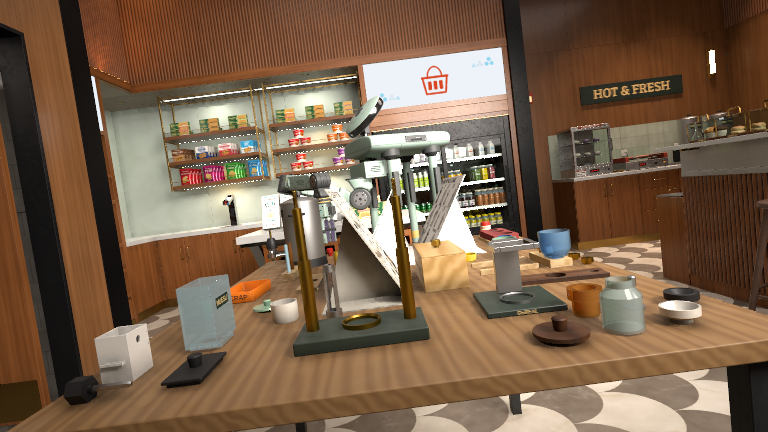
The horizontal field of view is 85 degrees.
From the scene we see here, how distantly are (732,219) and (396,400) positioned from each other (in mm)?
3262

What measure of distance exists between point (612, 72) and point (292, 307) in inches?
245.73

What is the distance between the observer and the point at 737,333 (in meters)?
0.556

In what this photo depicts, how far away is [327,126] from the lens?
551.5 centimetres

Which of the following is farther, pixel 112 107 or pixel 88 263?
pixel 112 107

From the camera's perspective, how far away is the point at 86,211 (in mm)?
2619

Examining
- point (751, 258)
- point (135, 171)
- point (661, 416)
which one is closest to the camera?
point (661, 416)

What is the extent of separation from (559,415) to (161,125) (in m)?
5.103

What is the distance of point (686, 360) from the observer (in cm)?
53.0

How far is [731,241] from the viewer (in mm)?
2852

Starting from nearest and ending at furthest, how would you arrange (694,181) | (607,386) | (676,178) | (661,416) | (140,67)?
1. (661,416)
2. (607,386)
3. (694,181)
4. (140,67)
5. (676,178)

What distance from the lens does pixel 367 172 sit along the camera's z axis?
202.3cm

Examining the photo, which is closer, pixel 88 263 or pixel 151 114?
pixel 88 263

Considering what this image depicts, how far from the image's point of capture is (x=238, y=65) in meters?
4.812

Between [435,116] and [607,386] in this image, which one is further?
[435,116]

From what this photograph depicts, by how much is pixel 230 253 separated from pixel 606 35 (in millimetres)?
5660

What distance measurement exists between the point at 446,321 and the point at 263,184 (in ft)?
16.800

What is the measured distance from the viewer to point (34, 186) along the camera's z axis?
2327 millimetres

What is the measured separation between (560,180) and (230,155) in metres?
4.197

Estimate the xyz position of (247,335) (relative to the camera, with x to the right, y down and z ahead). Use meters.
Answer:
(-0.267, 0.233, 0.822)

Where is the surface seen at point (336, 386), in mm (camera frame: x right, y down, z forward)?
(-62, 223, 552)

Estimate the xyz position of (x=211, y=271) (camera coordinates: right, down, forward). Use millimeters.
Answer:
(-2032, 654, 4960)

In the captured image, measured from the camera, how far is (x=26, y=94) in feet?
7.537
